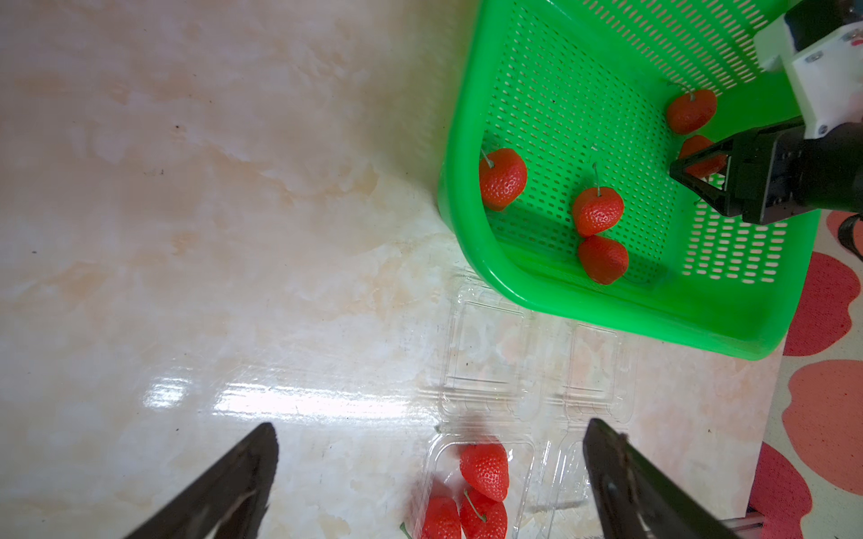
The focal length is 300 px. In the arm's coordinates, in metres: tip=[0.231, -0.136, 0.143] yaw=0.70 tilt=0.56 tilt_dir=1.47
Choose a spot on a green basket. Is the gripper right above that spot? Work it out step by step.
Green basket: at (567, 94)
Spot straight below the gripper: (350, 324)
Gap right in the image ≈ 0.191 m
Gap up in the image ≈ 0.175 m
Image right, in the arm's axes = (cos(yaw), sin(yaw)) = (cos(0.70), sin(0.70)) = (0.765, 0.644)
Image up, in the arm's axes = (-sin(yaw), cos(yaw)) = (-0.644, 0.765)
Move = gap right × image right + gap up × image up = 0.191 × (0.765, 0.644) + 0.175 × (-0.644, 0.765) = (0.033, 0.257) m
New position = tip + move = (0.231, -0.136) + (0.033, 0.257) = (0.264, 0.121) m
Distance to move = √(0.033² + 0.257²) = 0.259 m
Lined up (within 0.02 m)? 0.259 ≥ 0.02, so no
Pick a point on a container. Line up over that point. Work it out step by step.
Container: at (535, 371)
Spot straight below the gripper: (350, 324)
Gap right in the image ≈ 0.170 m
Gap up in the image ≈ -0.062 m
Image right, in the arm's axes = (cos(yaw), sin(yaw)) = (cos(0.70), sin(0.70)) = (0.765, 0.644)
Image up, in the arm's axes = (-sin(yaw), cos(yaw)) = (-0.644, 0.765)
Move = gap right × image right + gap up × image up = 0.170 × (0.765, 0.644) + (-0.062) × (-0.644, 0.765) = (0.170, 0.062) m
New position = tip + move = (0.231, -0.136) + (0.170, 0.062) = (0.401, -0.074) m
Distance to move = √(0.170² + 0.062²) = 0.181 m
Lined up before moving (within 0.02 m)? 0.181 ≥ 0.02, so no
